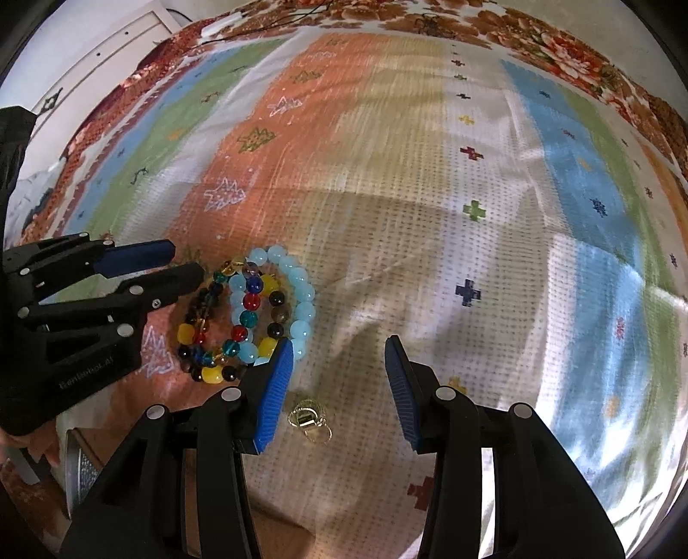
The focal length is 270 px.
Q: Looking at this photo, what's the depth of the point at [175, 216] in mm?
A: 191 mm from the camera.
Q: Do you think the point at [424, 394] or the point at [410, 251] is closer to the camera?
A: The point at [424, 394] is closer to the camera.
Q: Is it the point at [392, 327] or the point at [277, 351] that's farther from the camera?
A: The point at [392, 327], it's more distant.
